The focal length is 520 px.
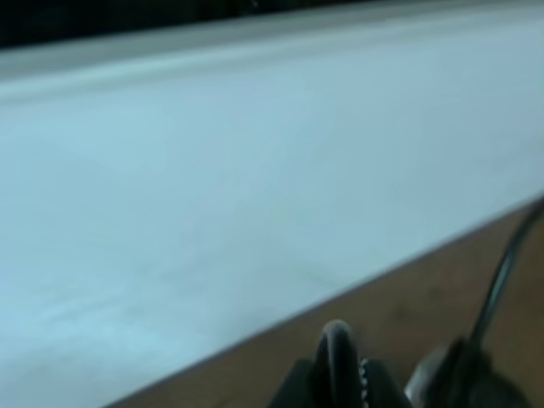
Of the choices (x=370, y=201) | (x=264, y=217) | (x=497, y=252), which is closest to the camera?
(x=264, y=217)

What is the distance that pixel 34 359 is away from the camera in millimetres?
518

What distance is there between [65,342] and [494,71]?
2.033ft

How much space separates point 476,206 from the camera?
82.7 cm

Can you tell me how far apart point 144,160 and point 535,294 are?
58.6 cm

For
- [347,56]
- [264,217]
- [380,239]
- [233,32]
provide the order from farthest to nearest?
[380,239] > [264,217] > [347,56] > [233,32]

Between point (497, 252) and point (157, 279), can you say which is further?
point (497, 252)

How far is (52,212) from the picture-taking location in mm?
457

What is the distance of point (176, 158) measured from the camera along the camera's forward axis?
1.619 feet

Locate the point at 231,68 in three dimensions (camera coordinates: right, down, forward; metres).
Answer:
(-0.035, -0.123, 0.478)

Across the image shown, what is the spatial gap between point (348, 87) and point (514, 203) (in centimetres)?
50.9

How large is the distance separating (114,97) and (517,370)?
0.551 metres

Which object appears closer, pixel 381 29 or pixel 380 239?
pixel 381 29

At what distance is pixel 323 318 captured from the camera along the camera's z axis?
69.5 cm

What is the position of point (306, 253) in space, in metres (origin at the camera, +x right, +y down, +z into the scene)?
(0.045, 0.063, 0.650)

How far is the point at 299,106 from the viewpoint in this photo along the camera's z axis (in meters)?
0.537

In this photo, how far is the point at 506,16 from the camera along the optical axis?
25.56 inches

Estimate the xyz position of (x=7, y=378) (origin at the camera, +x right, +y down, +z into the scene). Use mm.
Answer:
(-245, 163, 512)

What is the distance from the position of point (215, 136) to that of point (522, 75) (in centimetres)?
49.7

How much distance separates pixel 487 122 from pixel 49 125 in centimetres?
58.6

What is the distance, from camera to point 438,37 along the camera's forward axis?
59.9 centimetres

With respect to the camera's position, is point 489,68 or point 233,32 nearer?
point 233,32

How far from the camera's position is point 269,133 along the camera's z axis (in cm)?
53.5
